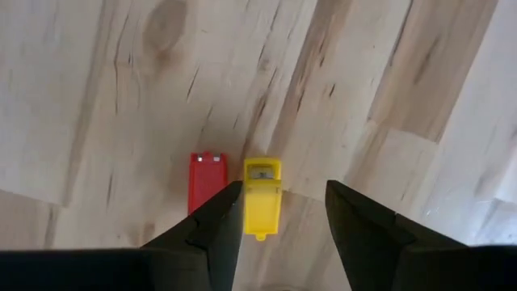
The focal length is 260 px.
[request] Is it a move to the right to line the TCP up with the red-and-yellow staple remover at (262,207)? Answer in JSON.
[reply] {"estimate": false}
